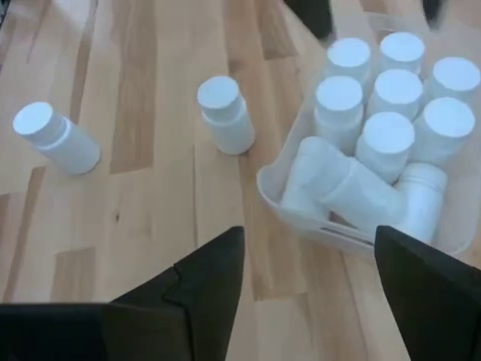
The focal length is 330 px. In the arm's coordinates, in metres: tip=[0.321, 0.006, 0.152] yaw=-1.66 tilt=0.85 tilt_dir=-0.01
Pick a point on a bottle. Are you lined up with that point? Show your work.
Bottle: pixel (59, 139)
Going straight down, the gripper lands at: (313, 303)
Offset right in the picture ≈ -0.222 m
Offset up in the picture ≈ 0.137 m
Picture right, in the arm's axes = (cos(yaw), sin(yaw)) = (cos(-1.66), sin(-1.66)) = (-0.089, -0.996)
Picture up, in the arm's axes = (-sin(yaw), cos(yaw)) = (0.996, -0.089)
Move = offset right × picture right + offset up × picture up = -0.222 × (-0.089, -0.996) + 0.137 × (0.996, -0.089) = (0.156, 0.209) m
Target = tip + move = (0.321, 0.006) + (0.156, 0.209) = (0.477, 0.215) m
Length of the move = √(0.156² + 0.209²) = 0.261 m
Lined up (within 0.02 m)? 0.261 ≥ 0.02, so no
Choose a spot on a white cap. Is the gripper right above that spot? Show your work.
White cap: pixel (39, 123)
Going straight down, the gripper lands at: (313, 303)
Offset right in the picture ≈ -0.227 m
Offset up in the picture ≈ 0.139 m
Picture right, in the arm's axes = (cos(yaw), sin(yaw)) = (cos(-1.66), sin(-1.66)) = (-0.089, -0.996)
Picture up, in the arm's axes = (-sin(yaw), cos(yaw)) = (0.996, -0.089)
Move = offset right × picture right + offset up × picture up = -0.227 × (-0.089, -0.996) + 0.139 × (0.996, -0.089) = (0.159, 0.214) m
Target = tip + move = (0.321, 0.006) + (0.159, 0.214) = (0.480, 0.220) m
Length of the move = √(0.159² + 0.214²) = 0.267 m
Lined up (within 0.02 m)? 0.267 ≥ 0.02, so no
